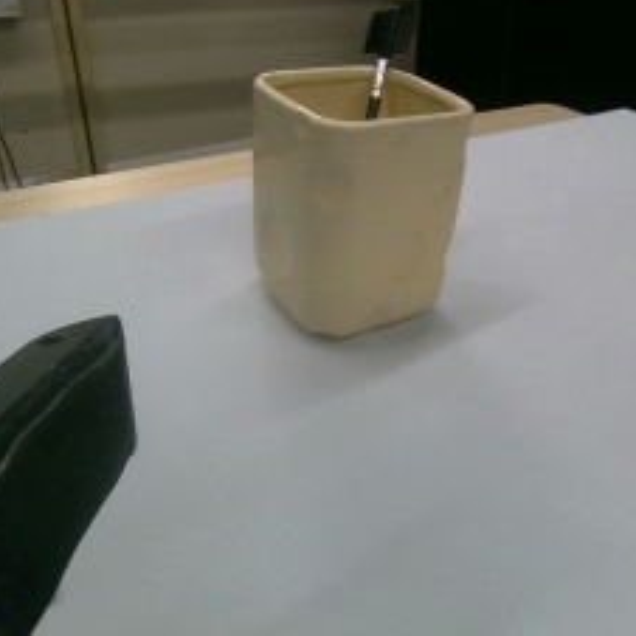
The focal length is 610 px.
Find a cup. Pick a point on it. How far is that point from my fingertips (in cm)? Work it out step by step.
Where the fingertips would meet: at (407, 339), depth ≈ 11.4 cm
Cup: at (355, 175), depth ≈ 24.3 cm
Ahead = object depth - fingertip depth = 24.3 - 11.4 = 12.9 cm
Right of the fingertips ≈ -0.9 cm
Down from the fingertips ≈ -5.6 cm
Distance = sqrt(ahead^2 + right^2 + down^2) = sqrt(12.9^2 + (-0.9)^2 + (-5.6)^2) = 14.1 cm
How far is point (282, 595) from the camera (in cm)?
19.1
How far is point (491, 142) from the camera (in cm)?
55.6
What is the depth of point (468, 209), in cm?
43.2
